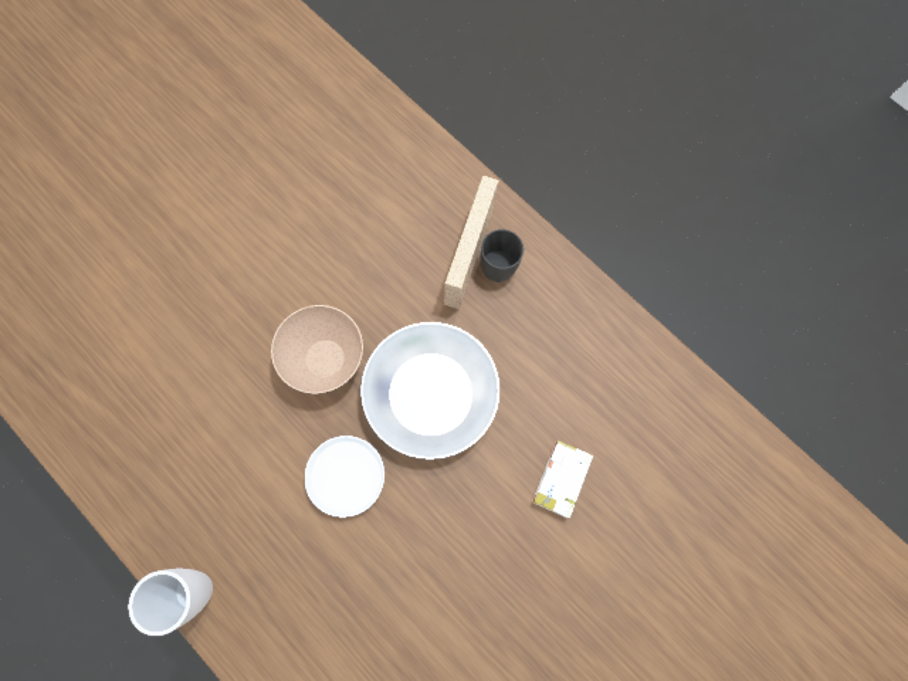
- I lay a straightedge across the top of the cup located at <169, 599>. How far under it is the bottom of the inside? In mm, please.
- Approximately 87 millimeters
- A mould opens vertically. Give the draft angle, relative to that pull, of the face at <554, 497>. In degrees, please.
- Approximately 90 deg
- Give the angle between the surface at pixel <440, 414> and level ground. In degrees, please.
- Approximately 0 deg
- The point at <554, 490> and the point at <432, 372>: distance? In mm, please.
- Approximately 205 millimeters
